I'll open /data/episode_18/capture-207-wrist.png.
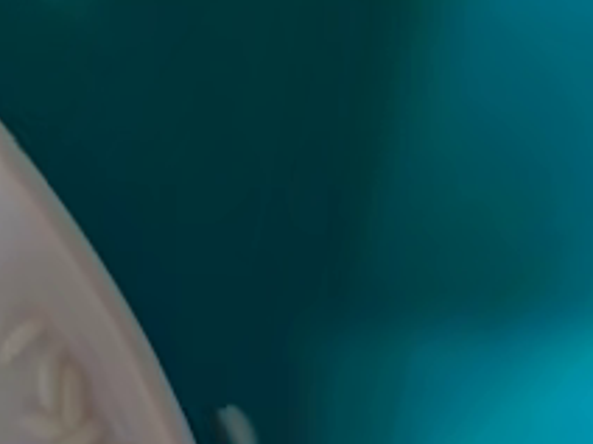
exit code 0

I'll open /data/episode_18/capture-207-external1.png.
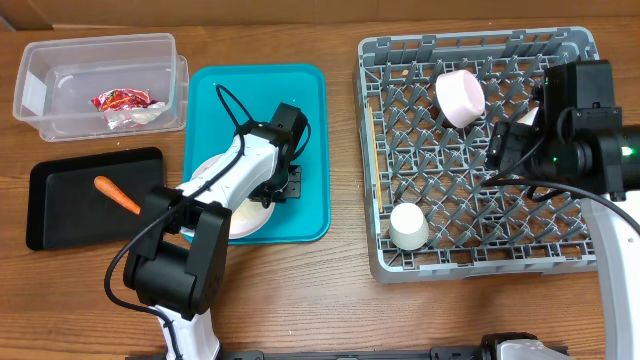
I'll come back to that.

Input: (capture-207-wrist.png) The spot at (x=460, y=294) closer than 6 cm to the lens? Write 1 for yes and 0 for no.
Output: 0
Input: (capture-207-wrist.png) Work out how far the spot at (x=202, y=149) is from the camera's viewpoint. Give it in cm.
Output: Maybe 8.0 cm.
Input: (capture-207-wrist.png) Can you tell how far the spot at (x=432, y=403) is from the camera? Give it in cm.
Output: Somewhere near 8.7 cm.
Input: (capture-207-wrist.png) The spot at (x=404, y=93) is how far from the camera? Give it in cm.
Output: Roughly 7.9 cm from the viewpoint.
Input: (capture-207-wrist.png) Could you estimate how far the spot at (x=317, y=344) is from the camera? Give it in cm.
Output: I'd say 8.6 cm.
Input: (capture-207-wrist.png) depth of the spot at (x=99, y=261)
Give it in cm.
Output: 8.0 cm, roughly.
